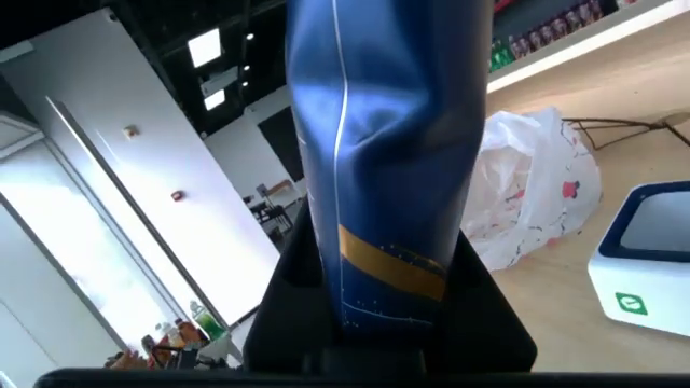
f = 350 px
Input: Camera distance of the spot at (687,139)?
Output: 468 millimetres
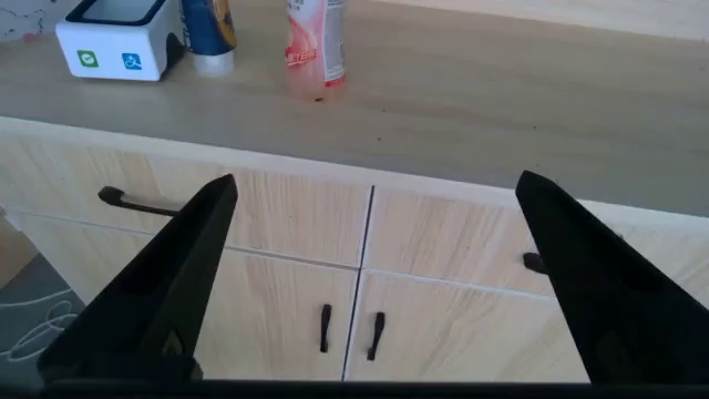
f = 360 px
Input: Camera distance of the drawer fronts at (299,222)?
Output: 382 millimetres
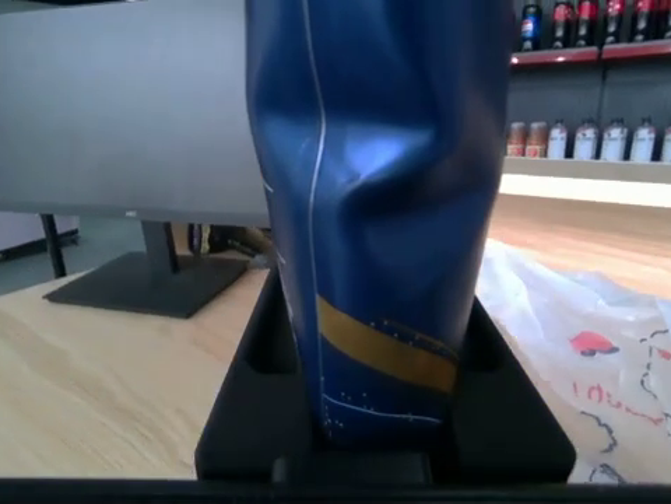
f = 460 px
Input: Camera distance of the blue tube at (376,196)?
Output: 52 millimetres
